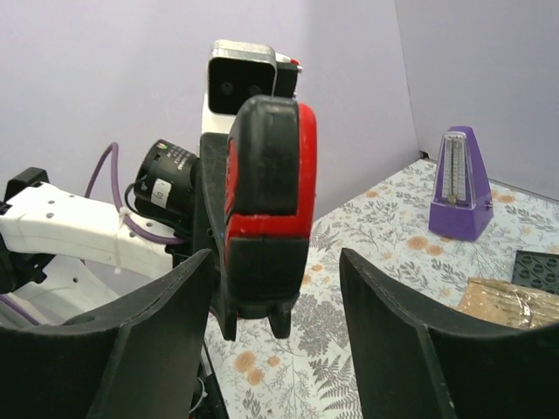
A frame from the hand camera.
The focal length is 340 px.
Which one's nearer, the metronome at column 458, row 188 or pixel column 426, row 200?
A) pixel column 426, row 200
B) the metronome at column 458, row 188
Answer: B
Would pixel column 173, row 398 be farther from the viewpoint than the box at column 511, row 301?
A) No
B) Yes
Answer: A
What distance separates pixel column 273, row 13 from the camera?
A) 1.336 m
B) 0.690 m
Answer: B
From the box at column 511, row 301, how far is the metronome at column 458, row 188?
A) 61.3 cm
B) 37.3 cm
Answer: B
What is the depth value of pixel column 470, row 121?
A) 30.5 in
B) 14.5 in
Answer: A
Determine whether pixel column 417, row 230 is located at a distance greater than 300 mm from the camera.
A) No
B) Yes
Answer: B
